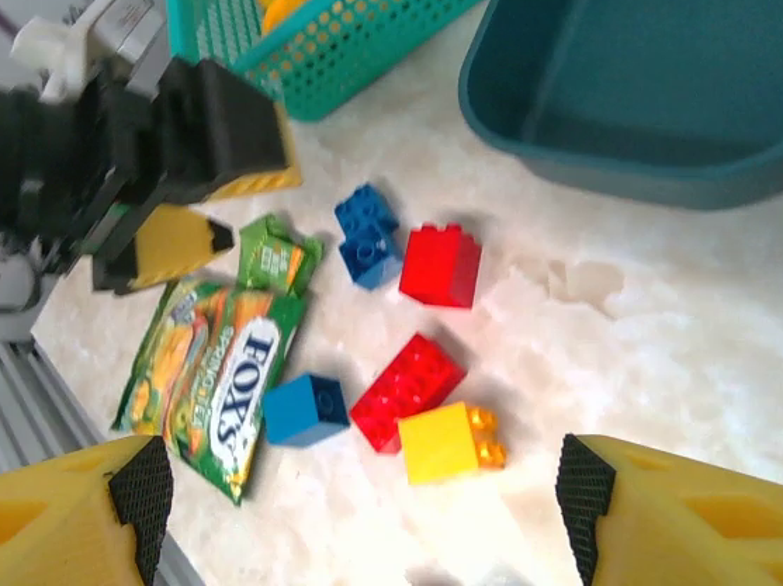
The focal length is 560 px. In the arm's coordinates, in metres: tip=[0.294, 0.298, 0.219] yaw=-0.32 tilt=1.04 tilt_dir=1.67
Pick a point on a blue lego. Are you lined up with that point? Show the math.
Blue lego: pixel (304, 411)
Where the gripper would land if lowered vertically: (623, 500)
Offset right in the picture ≈ -0.158 m
Offset up in the picture ≈ 0.051 m
Picture right, in the arm's axes = (cos(yaw), sin(yaw)) = (cos(-0.32), sin(-0.32)) = (0.949, -0.315)
Picture up, in the arm's axes = (-sin(yaw), cos(yaw)) = (0.315, 0.949)
Move = offset right · picture right + offset up · picture up = -0.158 · (0.949, -0.315) + 0.051 · (0.315, 0.949) = (-0.134, 0.098) m
New position = tip + move = (0.294, 0.298) + (-0.134, 0.098) = (0.160, 0.396) m
Length of the move = √((-0.134)² + 0.098²) = 0.166 m
Lined up (within 0.02 m)? 0.166 ≥ 0.02, so no
